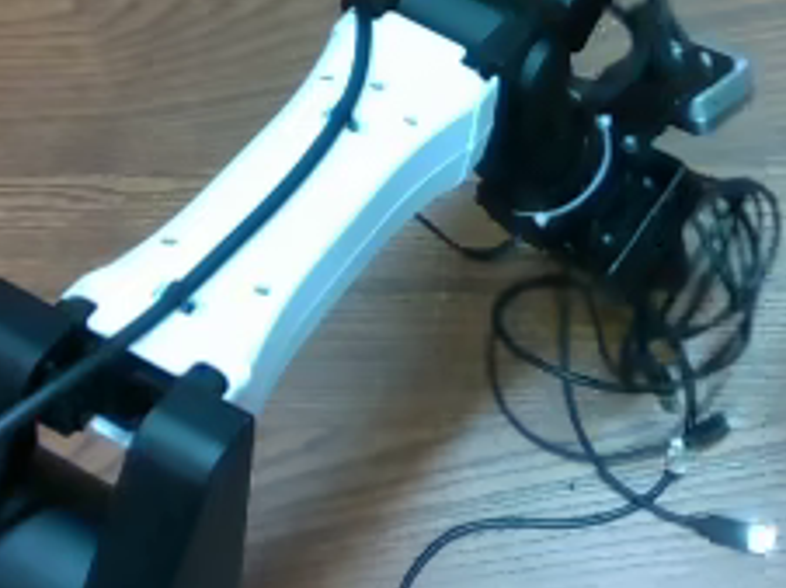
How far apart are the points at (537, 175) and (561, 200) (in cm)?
2.2
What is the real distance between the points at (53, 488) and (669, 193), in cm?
31.9
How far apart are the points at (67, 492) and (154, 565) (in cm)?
5.9
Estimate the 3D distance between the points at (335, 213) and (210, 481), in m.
0.108
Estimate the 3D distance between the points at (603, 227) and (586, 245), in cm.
1.1
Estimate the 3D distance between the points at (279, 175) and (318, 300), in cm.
4.4
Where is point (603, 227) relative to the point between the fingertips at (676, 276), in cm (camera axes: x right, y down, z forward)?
-4.1, -2.6, -9.1
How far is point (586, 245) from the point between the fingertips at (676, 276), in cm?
10.5
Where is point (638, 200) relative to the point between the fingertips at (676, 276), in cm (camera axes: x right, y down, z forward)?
-2.5, -3.9, -9.5
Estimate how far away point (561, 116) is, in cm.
69.4
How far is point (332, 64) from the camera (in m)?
0.560
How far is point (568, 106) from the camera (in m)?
0.701
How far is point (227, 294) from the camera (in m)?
0.484
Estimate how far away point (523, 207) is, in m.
0.720
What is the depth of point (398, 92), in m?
0.554
